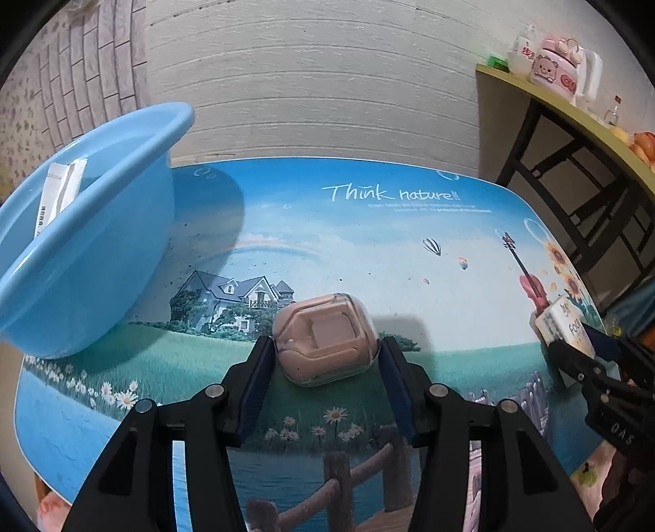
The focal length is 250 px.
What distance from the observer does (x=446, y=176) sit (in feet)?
0.917

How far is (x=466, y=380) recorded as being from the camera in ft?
0.399

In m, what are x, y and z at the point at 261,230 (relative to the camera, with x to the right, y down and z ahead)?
(-0.050, -0.036, 0.186)

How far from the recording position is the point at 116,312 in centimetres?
10.9

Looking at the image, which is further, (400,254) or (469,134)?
(469,134)

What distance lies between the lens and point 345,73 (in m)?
0.478

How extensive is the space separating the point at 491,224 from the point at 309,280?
0.208 m

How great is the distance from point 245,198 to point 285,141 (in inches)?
20.88

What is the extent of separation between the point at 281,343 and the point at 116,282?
3.81 inches

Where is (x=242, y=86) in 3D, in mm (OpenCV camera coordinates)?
(-220, -496, 490)

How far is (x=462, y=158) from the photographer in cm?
66.2

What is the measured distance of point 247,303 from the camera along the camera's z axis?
145 mm

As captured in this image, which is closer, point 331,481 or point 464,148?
point 331,481

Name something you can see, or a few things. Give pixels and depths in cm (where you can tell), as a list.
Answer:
- tabletop [368, 245]: 18.4 cm
- blue basin [82, 253]
- white packet [59, 192]
- pink case [325, 337]: 9.9 cm

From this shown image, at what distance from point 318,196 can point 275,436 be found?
191mm

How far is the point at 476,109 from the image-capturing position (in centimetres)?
51.7

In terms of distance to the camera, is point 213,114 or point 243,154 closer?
point 213,114

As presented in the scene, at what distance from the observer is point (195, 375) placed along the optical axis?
114mm
